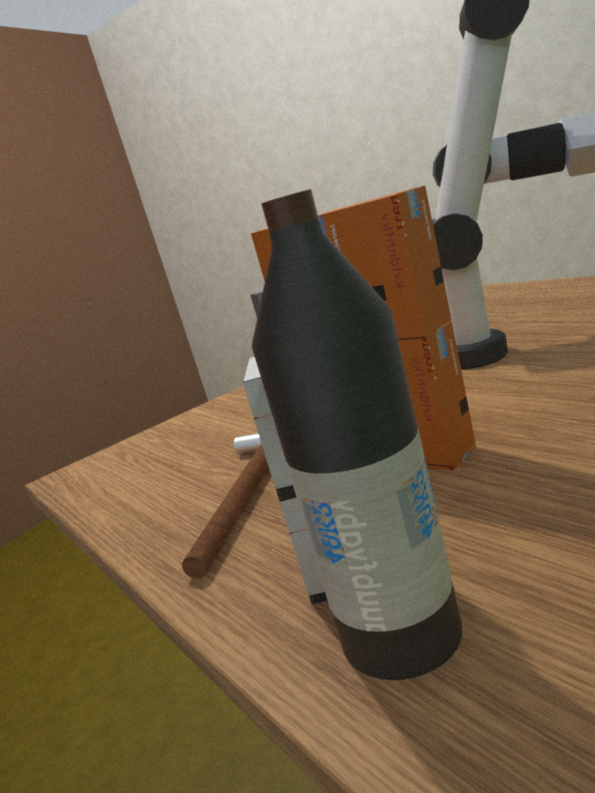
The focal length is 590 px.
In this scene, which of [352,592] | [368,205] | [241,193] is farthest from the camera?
[241,193]

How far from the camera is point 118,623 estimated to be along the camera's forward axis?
209.7cm

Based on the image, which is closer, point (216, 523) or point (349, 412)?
point (349, 412)

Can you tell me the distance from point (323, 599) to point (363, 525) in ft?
0.524

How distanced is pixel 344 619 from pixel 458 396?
0.324 metres

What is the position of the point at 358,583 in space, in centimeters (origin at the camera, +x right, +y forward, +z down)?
(3.8, 37.0, 11.7)

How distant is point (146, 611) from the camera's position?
1.900 feet

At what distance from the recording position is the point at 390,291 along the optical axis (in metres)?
0.598

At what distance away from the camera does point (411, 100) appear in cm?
279.8

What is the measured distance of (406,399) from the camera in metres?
0.355

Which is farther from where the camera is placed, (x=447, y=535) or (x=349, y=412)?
(x=447, y=535)

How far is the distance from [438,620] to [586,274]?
2.717 meters

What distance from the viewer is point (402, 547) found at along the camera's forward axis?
362 mm

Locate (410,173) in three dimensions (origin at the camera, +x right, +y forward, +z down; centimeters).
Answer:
(56.2, 293.3, -110.3)

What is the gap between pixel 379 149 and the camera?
2967 millimetres

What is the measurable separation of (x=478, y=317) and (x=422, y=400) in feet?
1.186

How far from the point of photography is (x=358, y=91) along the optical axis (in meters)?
2.909
